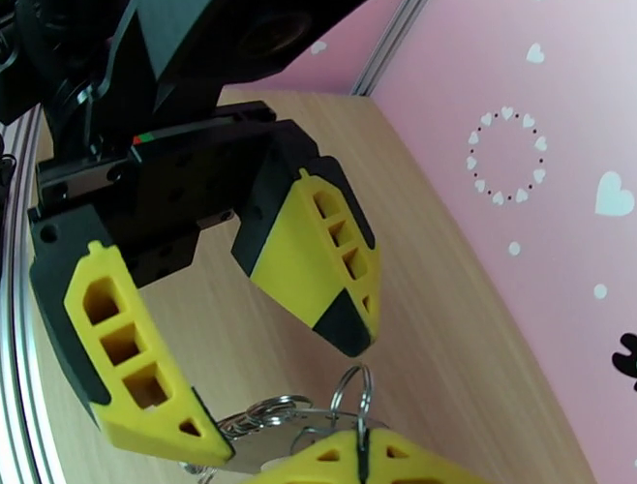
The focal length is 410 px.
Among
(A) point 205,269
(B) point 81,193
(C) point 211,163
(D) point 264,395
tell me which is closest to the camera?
(B) point 81,193

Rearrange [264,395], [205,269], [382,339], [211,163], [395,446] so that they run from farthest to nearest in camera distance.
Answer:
1. [382,339]
2. [205,269]
3. [264,395]
4. [211,163]
5. [395,446]

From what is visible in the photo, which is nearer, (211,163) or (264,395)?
(211,163)

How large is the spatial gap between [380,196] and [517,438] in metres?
0.455

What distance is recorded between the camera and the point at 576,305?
541 millimetres

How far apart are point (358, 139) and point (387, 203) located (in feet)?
0.533

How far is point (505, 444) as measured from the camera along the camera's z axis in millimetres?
478

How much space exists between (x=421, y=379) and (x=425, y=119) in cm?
52.5

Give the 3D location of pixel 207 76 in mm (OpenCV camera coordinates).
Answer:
(-28, -40, 90)

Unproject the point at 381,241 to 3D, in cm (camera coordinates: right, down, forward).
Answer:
(9.8, -0.1, 62.7)

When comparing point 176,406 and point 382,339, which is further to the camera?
point 382,339

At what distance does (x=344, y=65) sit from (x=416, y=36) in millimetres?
177

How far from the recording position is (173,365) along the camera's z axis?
93 millimetres

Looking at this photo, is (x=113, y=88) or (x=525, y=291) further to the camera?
(x=525, y=291)

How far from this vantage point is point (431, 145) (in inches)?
30.76

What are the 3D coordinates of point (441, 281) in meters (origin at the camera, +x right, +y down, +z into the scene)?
(0.194, 0.062, 0.624)

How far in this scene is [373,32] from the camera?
2.652ft

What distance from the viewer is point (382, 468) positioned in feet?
0.232

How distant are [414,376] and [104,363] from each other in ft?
1.568

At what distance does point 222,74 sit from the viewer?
0.092m

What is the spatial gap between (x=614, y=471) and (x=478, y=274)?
1.489ft

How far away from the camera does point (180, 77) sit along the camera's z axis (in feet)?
0.277

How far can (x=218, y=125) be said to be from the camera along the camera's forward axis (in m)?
0.140
